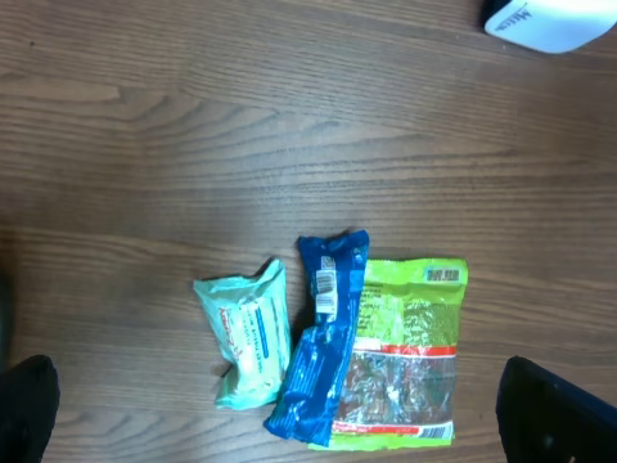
(1) So how far away from us is point [491, 263] in this picture? Report lengths in mm. Number only.
Solution: 424
(2) So how far away from us is point [391, 216] in this picture? Report lengths in mm. Number only.
Solution: 394
(3) So how far away from us is point [607, 122] in this picture? Report lengths in mm. Number only.
Solution: 432
(4) So how far away from us is point [355, 437] in this picture? Report lengths in mm. Number only.
Solution: 390
(5) So how far away from us is point [325, 391] in this picture? Report lengths in mm. Number only.
Solution: 349
